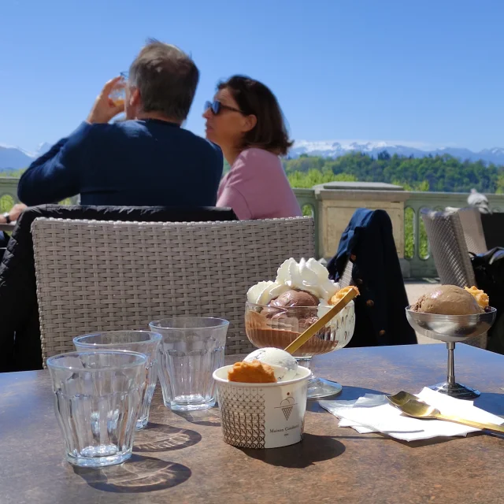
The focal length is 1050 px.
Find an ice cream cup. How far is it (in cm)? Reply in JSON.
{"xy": [262, 410], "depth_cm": 88.8}
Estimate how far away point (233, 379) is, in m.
0.908
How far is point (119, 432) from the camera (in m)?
0.857
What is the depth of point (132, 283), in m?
1.406
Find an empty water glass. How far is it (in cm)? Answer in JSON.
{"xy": [98, 403], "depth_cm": 85.8}
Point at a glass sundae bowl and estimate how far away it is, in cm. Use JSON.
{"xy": [292, 327], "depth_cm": 104.8}
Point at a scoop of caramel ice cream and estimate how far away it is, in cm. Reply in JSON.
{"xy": [447, 302], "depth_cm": 107.2}
